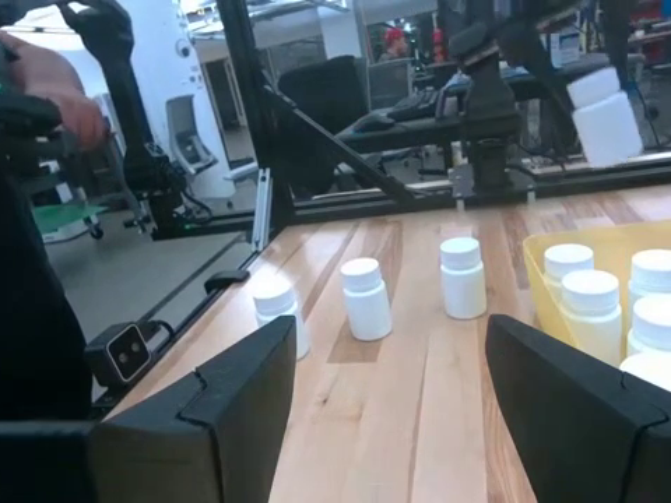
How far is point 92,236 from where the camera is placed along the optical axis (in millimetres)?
3847

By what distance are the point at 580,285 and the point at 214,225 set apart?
70.0 cm

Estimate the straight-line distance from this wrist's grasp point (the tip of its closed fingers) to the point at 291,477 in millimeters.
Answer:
234

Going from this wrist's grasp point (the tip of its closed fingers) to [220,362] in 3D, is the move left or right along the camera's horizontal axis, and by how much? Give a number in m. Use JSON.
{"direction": "left", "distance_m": 0.034}

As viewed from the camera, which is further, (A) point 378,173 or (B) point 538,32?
(A) point 378,173

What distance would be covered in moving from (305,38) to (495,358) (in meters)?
3.73

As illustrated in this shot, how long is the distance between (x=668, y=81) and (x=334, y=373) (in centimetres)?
395.7

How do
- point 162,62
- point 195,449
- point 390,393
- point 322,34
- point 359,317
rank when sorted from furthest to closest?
1. point 162,62
2. point 322,34
3. point 359,317
4. point 390,393
5. point 195,449

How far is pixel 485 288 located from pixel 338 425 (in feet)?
0.74

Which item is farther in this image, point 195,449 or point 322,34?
point 322,34

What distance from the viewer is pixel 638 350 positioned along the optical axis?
26.9cm

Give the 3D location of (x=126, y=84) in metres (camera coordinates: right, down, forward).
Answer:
(-0.336, -0.269, 0.740)

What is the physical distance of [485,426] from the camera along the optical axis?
30.2cm

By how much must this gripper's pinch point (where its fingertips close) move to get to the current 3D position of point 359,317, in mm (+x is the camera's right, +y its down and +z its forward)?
(9, 42, 311)

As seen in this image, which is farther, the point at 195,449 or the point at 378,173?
the point at 378,173

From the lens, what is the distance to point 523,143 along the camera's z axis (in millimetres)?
710

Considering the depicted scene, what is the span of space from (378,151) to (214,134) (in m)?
3.24

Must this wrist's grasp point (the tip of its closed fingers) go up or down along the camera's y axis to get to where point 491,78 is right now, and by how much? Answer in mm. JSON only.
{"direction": "up", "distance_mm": 266}

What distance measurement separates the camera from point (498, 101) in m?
0.65

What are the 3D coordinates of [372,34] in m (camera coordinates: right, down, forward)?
(0.268, -1.561, 3.257)

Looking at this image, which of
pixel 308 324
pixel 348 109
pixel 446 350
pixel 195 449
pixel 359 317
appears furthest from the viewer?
pixel 348 109

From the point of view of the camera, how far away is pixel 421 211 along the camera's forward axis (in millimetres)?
751

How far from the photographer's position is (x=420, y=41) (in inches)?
126.56

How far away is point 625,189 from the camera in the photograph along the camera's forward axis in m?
0.66

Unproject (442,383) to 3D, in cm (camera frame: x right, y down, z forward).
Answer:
(8.4, 10.4, 35.3)

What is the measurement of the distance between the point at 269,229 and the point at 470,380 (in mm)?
489

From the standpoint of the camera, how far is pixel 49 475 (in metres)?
0.04
